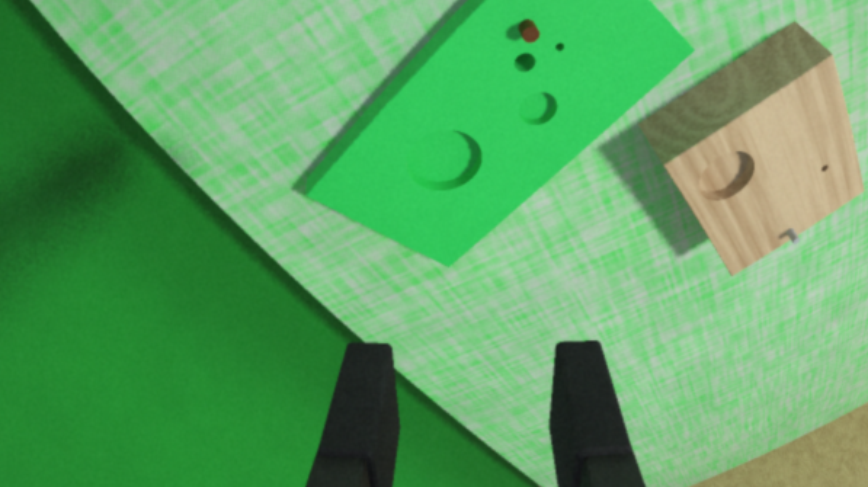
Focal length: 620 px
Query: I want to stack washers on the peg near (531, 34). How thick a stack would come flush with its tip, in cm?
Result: ~0.8 cm.
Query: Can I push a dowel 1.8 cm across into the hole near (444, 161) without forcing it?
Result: Yep.
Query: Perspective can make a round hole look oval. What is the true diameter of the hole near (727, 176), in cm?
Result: ~3.3 cm.
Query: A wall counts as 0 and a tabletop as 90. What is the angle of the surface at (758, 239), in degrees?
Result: ~90°.
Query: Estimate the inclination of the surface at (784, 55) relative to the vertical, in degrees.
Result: ~0°.
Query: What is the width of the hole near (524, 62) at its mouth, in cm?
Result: ~1.0 cm.
